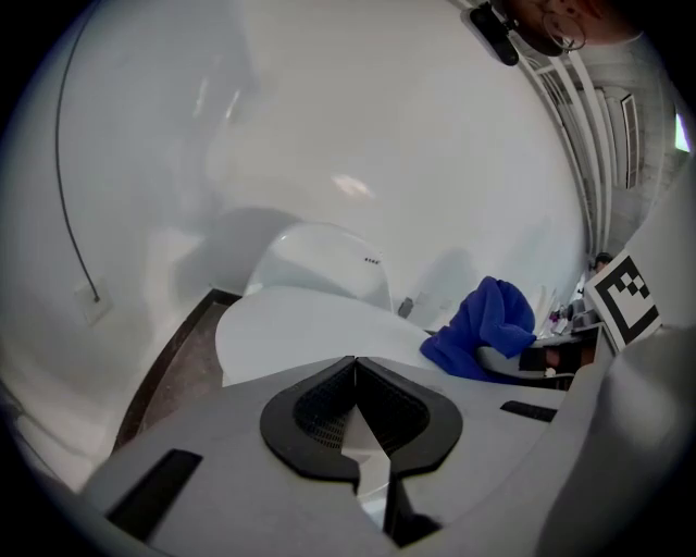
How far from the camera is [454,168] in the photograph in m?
0.71

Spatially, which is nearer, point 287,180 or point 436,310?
point 287,180

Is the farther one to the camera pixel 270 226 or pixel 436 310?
pixel 436 310

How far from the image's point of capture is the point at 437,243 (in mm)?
900

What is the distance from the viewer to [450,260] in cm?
97.7

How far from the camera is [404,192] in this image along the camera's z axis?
0.74 meters

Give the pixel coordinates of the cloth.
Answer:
(483,325)

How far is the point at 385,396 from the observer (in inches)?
2.95

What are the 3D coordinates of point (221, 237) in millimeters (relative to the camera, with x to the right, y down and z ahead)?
(-636, -194, 662)

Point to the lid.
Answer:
(293, 325)

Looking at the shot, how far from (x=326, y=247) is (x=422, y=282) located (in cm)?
76.3

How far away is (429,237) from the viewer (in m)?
0.87

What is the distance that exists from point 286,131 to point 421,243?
2.839 ft

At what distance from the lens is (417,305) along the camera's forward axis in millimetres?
1091

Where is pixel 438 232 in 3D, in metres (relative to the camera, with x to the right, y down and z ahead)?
(0.499, -0.262, 0.868)

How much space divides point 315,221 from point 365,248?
1.136ft

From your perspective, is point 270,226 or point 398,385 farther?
point 270,226

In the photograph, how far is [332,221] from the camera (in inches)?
29.30

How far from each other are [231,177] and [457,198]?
1152mm
